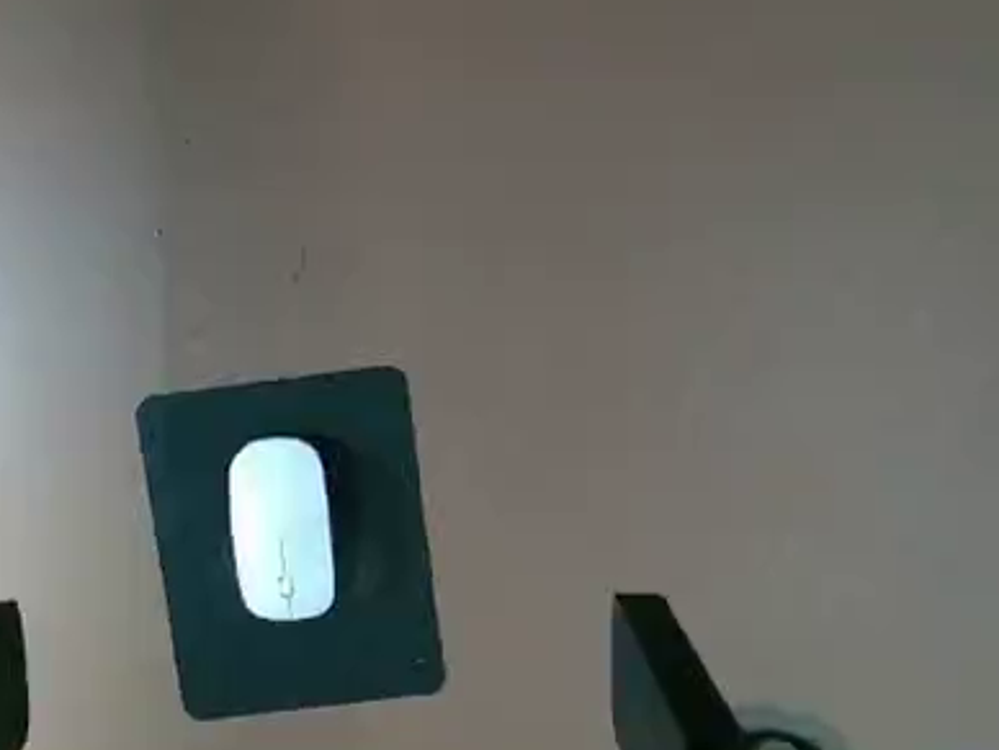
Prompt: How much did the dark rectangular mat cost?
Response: The photo doesn't show what the mat cost, so I can't tell.

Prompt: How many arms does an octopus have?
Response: An octopus has eight arms.

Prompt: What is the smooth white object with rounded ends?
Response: A computer mouse

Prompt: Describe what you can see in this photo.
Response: A white computer mouse rests on a dark mouse pad with rounded corners, on a plain greyish-brown surface. Dark gripper parts show at the bottom edge, and the rest of the surface is mostly empty apart from a few small marks.

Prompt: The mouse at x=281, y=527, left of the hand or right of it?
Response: left

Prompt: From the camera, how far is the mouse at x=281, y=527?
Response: 588 millimetres

